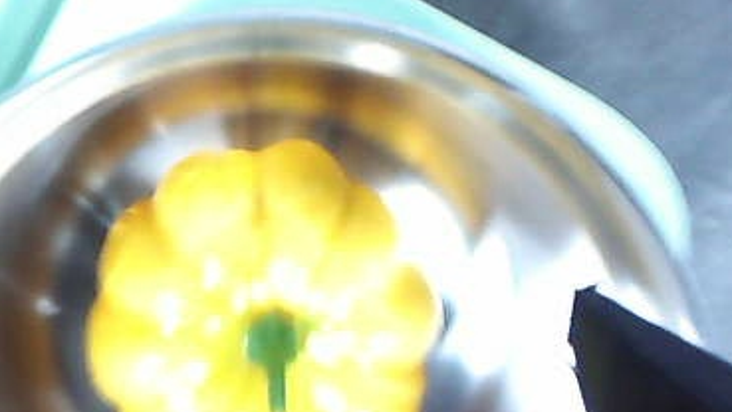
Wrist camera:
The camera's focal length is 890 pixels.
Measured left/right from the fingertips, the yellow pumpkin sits 0.5 centimeters right.
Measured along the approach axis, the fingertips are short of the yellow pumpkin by 5.2 centimeters.
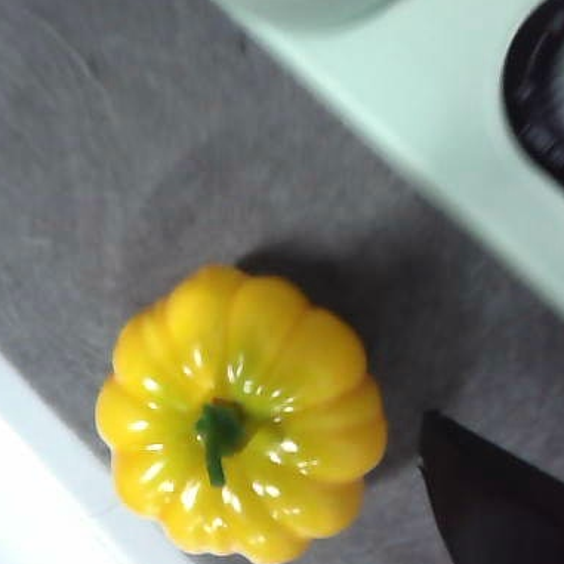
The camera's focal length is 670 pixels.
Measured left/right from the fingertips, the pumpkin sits 1.4 centimeters right.
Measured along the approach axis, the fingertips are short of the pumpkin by 4.8 centimeters.
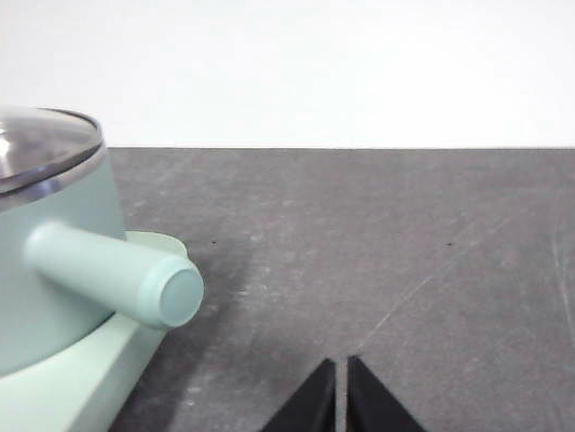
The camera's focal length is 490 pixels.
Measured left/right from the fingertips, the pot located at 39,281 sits 14.2 centimeters left.
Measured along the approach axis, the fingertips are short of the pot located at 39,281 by 10.7 centimeters.
